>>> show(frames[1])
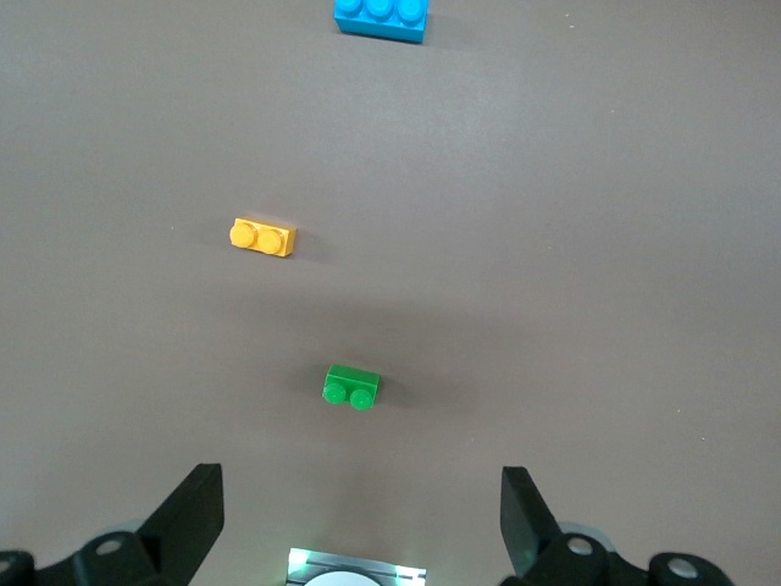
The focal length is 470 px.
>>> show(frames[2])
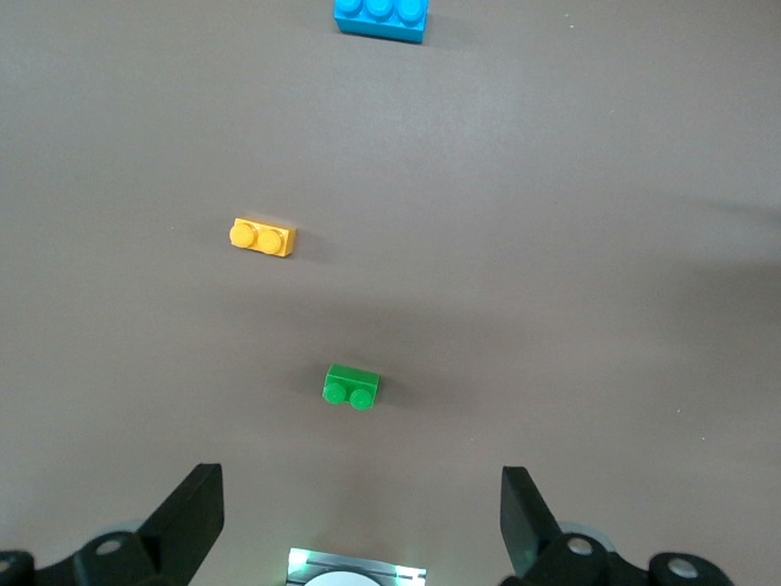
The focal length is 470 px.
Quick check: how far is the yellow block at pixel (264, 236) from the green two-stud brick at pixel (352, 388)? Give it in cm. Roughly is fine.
20 cm
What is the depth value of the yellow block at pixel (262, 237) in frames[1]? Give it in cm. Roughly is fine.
53 cm
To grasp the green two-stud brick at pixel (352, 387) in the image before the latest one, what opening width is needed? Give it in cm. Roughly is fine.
4 cm
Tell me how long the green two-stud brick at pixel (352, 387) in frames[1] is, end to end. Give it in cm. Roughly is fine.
6 cm
